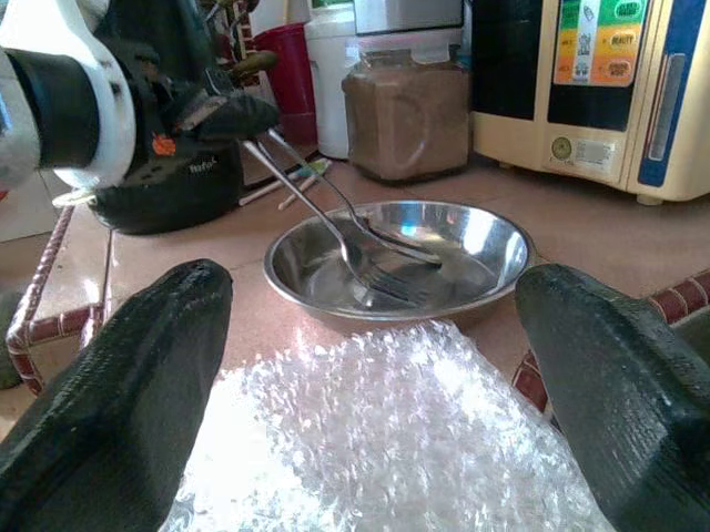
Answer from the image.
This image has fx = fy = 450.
In this image, the depth of the dish at (x=476, y=238) is roughly 295 mm.
In this image, the depth of point (x=487, y=134) is roughly 452 mm.
In this image, the depth of point (x=535, y=104) is roughly 389 mm.
In this image, the depth of point (x=675, y=169) is roughly 308 mm.
In this image, the depth of point (x=58, y=88) is roughly 181 mm.
In this image, the depth of point (x=549, y=253) is roughly 306 mm.
In camera coordinates, point (x=548, y=190) has a depth of 410 mm.
The estimated depth of point (x=53, y=259) from the camera is 385 mm.
